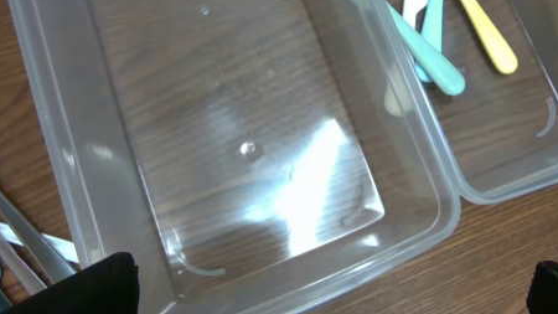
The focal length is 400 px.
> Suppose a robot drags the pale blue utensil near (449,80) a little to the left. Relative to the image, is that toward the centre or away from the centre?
toward the centre
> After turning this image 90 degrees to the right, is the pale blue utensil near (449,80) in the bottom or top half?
bottom
